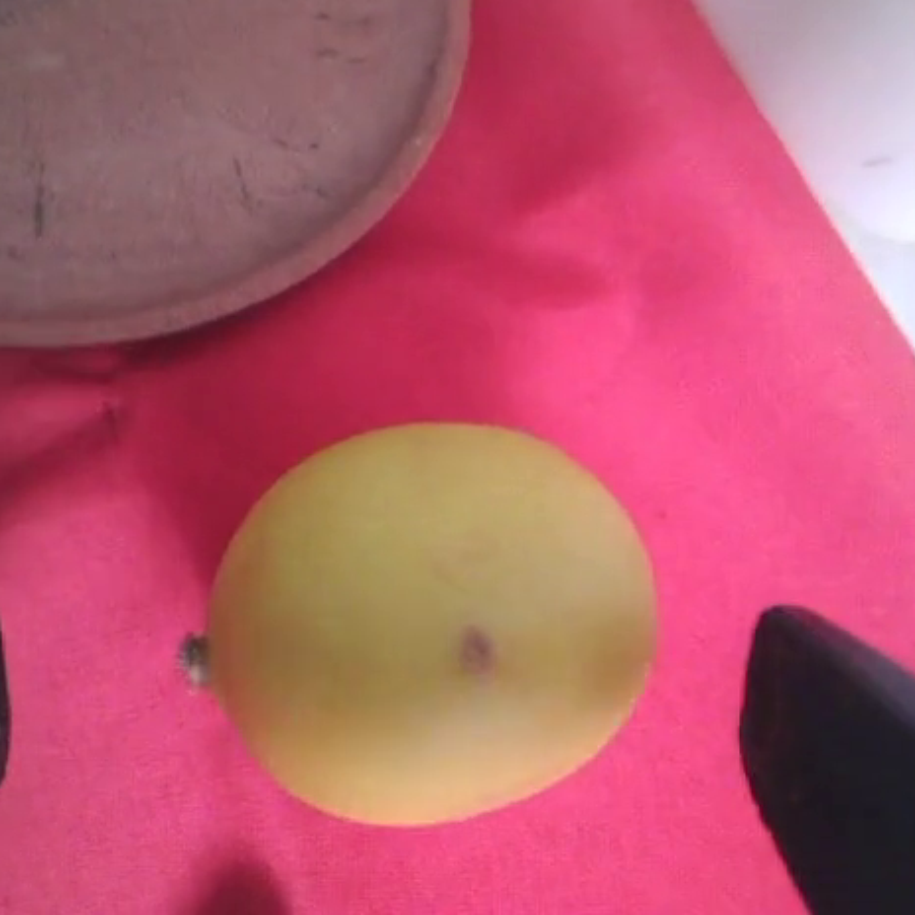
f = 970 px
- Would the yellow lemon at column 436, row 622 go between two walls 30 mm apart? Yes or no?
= no
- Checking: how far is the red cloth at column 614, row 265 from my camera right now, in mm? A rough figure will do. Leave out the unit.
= 183
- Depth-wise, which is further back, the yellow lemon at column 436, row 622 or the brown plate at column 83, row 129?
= brown plate
